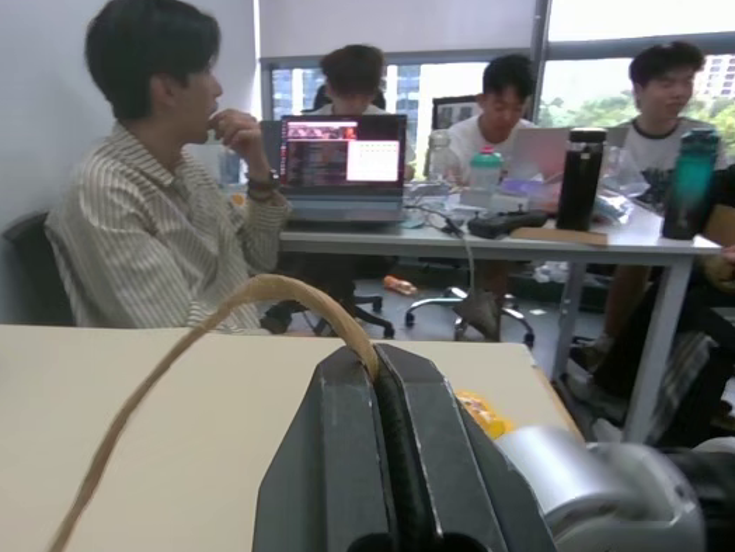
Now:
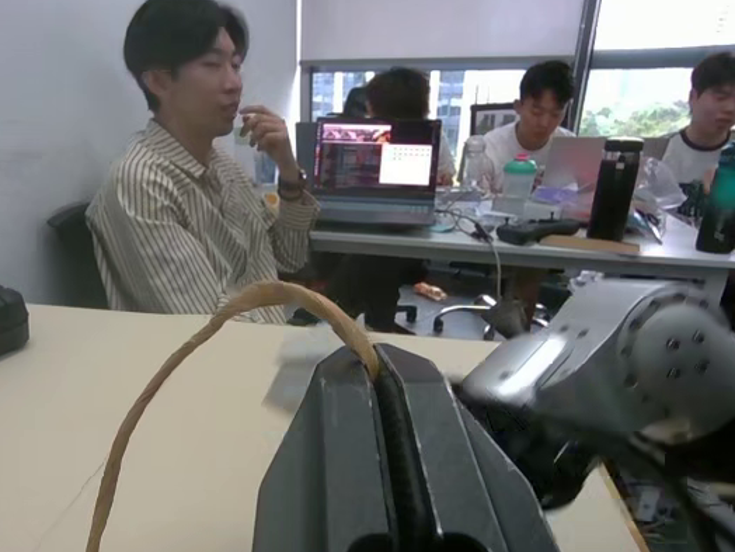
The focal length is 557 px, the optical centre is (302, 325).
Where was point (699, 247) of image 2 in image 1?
[664, 235]
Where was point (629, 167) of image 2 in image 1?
[594, 157]
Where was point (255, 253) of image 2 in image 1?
[225, 257]
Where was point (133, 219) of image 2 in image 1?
[98, 229]
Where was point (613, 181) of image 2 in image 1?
[579, 172]
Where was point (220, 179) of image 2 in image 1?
[188, 186]
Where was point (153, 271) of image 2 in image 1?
[120, 283]
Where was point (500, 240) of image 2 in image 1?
[471, 235]
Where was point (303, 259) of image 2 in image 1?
[274, 260]
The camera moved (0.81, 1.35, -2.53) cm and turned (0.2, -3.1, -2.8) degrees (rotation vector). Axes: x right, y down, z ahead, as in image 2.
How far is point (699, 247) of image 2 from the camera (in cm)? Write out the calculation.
Same point in image 1: (664, 235)
Lens distortion: too large to triangulate
Depth ≈ 107.0 cm
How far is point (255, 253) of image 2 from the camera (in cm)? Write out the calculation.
Same point in image 1: (225, 257)
Lens distortion: small
Corrected for the turn = (225, 257) rotated by (-0.2, 3.1, 2.8) degrees = (259, 256)
Parallax in x = 259 - 255 = 4 px, too small to triangulate
Depth ≈ 108.4 cm
